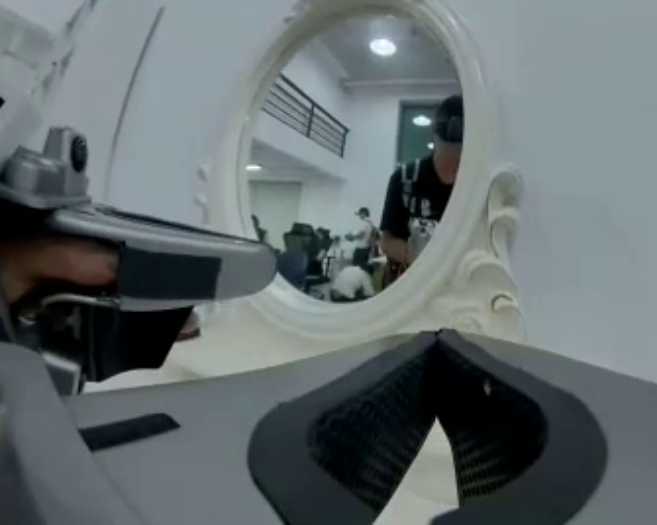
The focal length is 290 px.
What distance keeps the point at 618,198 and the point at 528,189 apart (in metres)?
0.13

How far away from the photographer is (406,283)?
1.303 feet

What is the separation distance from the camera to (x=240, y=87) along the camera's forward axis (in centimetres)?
57.2

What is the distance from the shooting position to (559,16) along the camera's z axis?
262 millimetres

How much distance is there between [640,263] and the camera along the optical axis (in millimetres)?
256

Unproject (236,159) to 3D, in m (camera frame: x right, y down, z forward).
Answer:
(-0.192, -0.196, 0.591)

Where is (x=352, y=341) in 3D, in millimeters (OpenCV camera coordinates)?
(31, 117, 449)

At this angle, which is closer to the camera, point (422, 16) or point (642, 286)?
point (642, 286)

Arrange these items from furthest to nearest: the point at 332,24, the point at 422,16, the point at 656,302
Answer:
the point at 332,24 > the point at 422,16 > the point at 656,302

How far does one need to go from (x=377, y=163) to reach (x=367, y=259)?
0.523 feet

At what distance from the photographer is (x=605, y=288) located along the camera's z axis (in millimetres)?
284

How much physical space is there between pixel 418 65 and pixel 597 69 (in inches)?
11.79

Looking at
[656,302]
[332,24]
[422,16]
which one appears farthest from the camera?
[332,24]

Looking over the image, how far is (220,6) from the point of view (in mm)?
643

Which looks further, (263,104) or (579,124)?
(263,104)

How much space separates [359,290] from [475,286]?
189 millimetres

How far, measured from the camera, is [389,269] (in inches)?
18.07

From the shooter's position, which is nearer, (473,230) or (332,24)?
(473,230)

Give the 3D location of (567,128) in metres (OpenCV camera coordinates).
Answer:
(0.320, -0.175, 0.285)

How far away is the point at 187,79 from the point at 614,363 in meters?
1.03

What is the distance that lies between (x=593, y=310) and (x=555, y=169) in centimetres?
20.3

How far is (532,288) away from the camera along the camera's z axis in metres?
0.33

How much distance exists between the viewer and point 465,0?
33.3 centimetres
